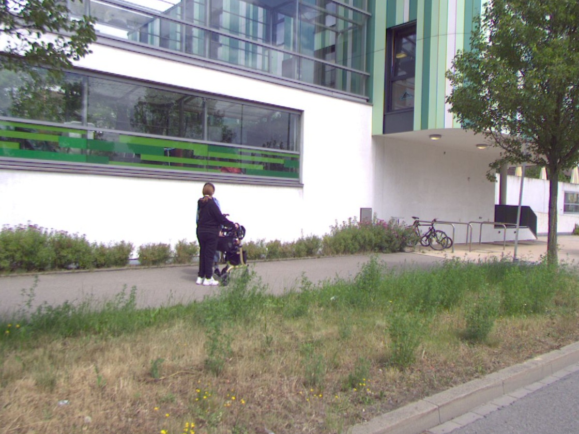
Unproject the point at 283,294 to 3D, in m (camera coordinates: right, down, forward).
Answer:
(-0.09, 1.14, 7.82)

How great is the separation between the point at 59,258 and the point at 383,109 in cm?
1097

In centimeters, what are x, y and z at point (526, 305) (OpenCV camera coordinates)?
(334, 121, 737)

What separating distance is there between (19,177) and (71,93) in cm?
289

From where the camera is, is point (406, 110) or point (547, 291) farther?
point (406, 110)

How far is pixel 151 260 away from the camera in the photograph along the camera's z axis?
1009cm

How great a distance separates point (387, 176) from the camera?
17.3 metres

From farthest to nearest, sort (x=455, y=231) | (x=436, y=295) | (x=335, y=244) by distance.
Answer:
(x=455, y=231) > (x=335, y=244) > (x=436, y=295)

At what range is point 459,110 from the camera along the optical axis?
9.76 metres

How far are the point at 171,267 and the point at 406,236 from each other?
7744 millimetres

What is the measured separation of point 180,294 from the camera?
7.43 m

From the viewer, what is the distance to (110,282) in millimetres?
8203

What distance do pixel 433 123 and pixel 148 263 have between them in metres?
9.29

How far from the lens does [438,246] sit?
17.7 meters

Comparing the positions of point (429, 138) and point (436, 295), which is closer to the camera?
point (436, 295)

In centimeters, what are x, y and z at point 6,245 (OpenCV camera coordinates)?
(-483, 46, 865)

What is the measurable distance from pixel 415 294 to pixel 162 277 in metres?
4.37

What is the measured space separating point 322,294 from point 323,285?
0.64 m

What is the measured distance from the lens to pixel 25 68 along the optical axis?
458cm

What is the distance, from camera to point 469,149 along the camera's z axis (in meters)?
20.6

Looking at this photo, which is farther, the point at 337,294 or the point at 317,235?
the point at 317,235

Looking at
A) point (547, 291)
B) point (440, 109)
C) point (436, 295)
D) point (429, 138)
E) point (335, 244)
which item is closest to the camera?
point (436, 295)

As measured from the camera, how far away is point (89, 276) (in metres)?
8.57
